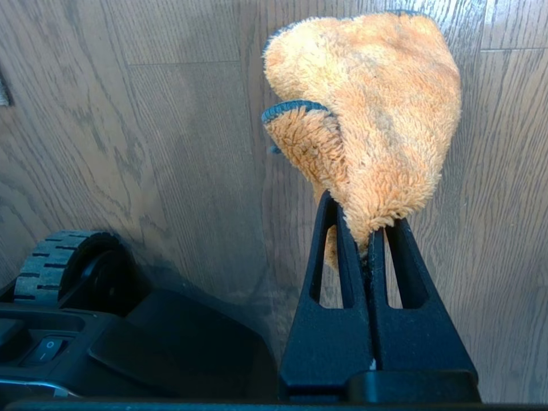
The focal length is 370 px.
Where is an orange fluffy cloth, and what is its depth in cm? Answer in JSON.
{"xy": [362, 70], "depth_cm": 16.9}
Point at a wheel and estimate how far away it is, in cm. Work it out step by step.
Position in the image: (55, 269)
Edges: (44, 239), (75, 284)
Apparent size = √((75 - 44)² + (284 - 239)²) = 55 px
True size ≈ 6.5 cm
Depth = focal length × true size / apparent size = 370 × 6.5 / 55 = 43.7 cm
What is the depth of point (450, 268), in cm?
50.8
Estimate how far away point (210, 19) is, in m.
0.383
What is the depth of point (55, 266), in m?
0.406
